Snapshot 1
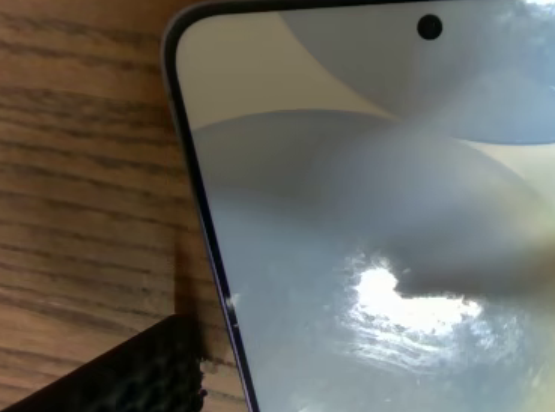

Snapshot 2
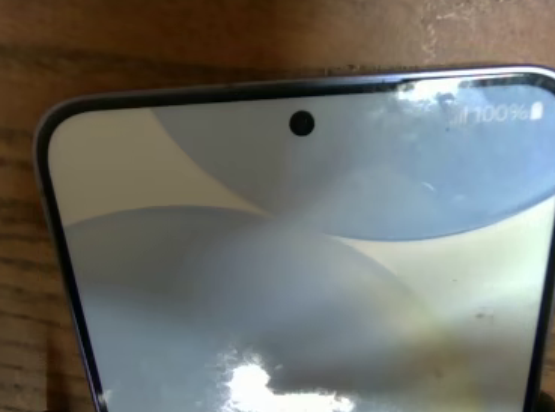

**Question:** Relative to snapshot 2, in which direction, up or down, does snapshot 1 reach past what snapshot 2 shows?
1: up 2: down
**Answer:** 2: down

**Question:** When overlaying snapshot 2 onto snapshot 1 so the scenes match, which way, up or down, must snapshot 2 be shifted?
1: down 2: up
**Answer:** 2: up

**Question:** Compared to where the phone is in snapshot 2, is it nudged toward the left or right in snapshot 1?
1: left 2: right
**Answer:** 2: right

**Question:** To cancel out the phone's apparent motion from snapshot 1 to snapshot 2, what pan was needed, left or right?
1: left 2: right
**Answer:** 1: left

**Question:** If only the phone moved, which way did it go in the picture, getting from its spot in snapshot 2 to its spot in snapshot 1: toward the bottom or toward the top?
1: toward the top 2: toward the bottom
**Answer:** 1: toward the top

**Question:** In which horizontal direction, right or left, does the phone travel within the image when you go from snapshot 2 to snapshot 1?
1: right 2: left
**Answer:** 1: right

